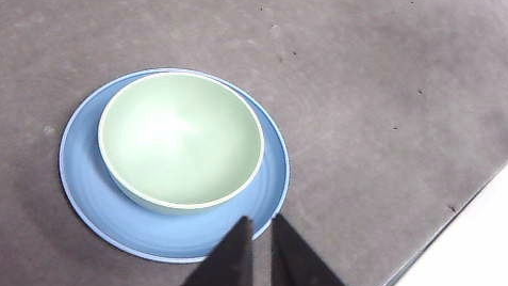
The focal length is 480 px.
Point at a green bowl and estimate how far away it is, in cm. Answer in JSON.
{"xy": [182, 139], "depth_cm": 45.3}
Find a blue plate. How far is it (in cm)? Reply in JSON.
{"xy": [167, 238], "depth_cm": 39.6}
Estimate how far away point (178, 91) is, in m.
0.45
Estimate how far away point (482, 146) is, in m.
0.57
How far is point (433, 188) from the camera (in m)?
0.51
